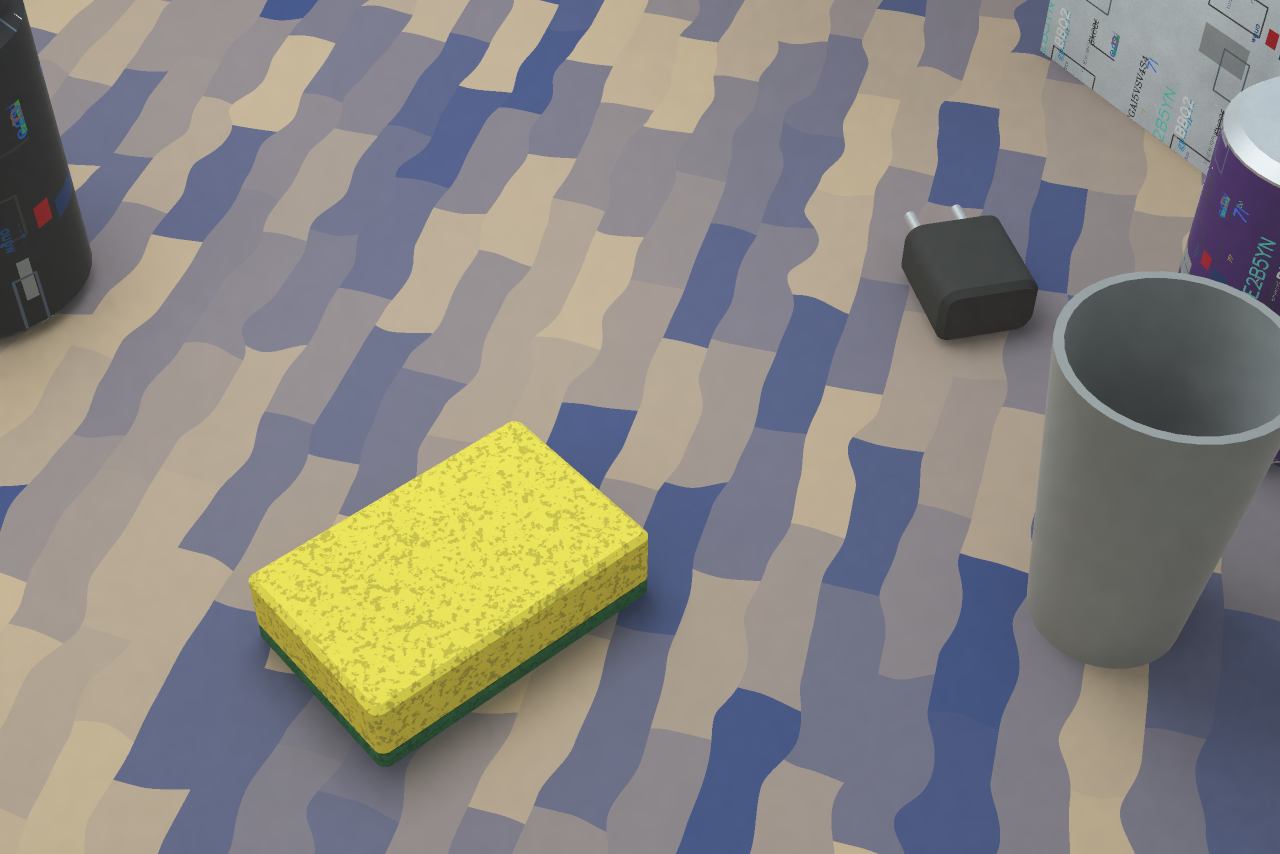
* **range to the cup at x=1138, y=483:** 50 cm
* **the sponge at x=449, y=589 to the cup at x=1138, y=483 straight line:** 20 cm
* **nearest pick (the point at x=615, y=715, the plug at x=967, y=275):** the point at x=615, y=715
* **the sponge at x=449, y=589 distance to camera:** 55 cm
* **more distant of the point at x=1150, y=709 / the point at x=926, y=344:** the point at x=926, y=344
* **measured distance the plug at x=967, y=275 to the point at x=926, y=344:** 3 cm
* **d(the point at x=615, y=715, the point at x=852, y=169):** 29 cm
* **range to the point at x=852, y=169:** 74 cm
